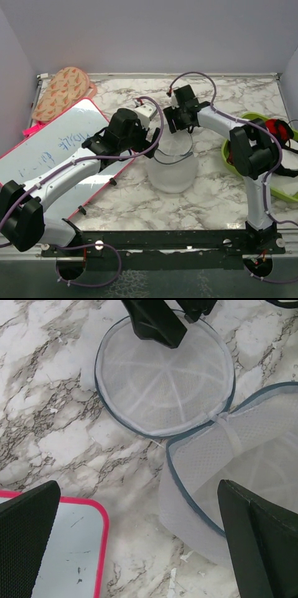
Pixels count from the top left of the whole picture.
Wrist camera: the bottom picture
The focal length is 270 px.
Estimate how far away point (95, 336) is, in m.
0.321
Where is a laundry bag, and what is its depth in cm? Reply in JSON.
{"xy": [270, 468], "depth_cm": 27.8}
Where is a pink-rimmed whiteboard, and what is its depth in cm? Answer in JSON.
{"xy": [73, 543], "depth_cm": 25.1}
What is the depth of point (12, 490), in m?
0.297
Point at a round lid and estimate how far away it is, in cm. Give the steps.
Location: (165, 381)
Endpoints: (95, 375), (232, 380)
Span in pixels = sqrt((232 - 95)**2 + (380 - 375)**2) = 137 px
True span ~ 16.4 cm
Distance = focal length * true span / span in pixels = 270 * 16.4 / 137 = 32.3 cm
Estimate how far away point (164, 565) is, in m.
0.295
